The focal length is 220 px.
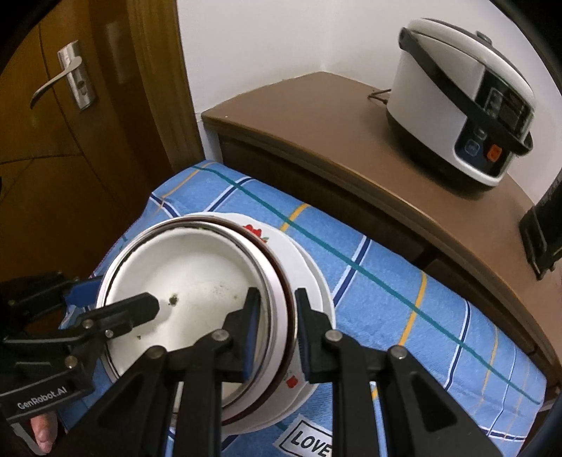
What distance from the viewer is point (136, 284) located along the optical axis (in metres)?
0.12

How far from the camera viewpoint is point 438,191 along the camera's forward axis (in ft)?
0.65

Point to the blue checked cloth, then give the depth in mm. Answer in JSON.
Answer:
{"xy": [404, 302], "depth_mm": 171}

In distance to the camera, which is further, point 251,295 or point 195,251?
point 195,251

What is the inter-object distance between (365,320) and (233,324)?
0.420ft

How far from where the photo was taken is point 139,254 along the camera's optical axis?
4.45 inches

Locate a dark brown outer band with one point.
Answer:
(290, 304)

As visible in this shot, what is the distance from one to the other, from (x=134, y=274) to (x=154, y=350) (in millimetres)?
71

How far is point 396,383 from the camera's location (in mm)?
51

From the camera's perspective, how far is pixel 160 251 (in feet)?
0.40

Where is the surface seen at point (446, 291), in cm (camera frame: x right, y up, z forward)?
(18.6, -5.8, 17.5)

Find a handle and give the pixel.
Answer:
(72,64)

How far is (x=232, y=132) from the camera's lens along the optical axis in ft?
0.88

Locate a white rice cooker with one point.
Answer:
[460,98]

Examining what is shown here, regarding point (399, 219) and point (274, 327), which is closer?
point (274, 327)

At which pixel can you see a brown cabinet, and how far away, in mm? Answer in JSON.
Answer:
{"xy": [316, 116], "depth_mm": 267}

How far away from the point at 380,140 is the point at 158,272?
0.962ft

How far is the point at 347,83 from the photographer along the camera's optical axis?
389 millimetres

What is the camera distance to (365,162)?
0.696 feet

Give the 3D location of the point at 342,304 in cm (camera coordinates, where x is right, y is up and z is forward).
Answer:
(5.7, -5.6, 17.2)

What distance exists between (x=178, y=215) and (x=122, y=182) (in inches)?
12.79

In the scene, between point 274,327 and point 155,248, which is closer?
point 274,327
